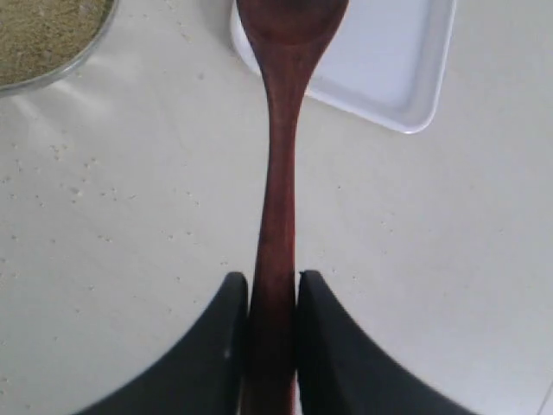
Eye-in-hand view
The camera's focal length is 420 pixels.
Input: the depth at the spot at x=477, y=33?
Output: Approximately 0.417 metres.
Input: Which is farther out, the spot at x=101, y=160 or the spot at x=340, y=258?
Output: The spot at x=340, y=258, it's more distant.
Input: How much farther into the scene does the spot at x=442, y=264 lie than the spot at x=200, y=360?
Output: The spot at x=442, y=264 sits 0.326 metres further back.
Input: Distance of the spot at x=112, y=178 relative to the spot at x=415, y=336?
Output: approx 0.292 metres
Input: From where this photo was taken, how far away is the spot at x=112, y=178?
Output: Around 0.271 metres.
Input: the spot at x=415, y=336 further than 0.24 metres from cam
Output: yes
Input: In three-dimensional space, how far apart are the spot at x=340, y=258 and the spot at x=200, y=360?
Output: 0.283 metres or so.
